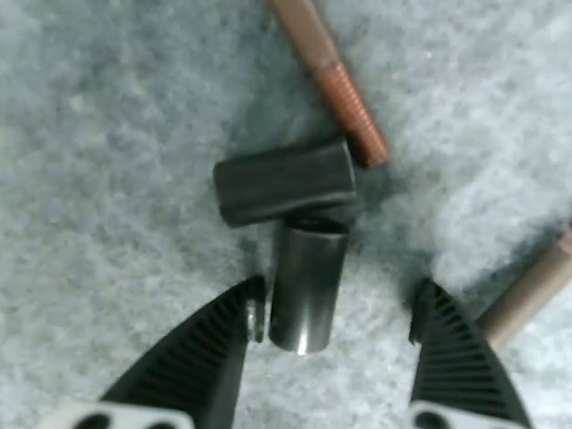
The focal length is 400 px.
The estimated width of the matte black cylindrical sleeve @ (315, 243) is 0.7 inches.
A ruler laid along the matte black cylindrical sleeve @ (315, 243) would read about 1.4 inches.
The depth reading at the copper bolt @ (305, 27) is 3.7 inches.
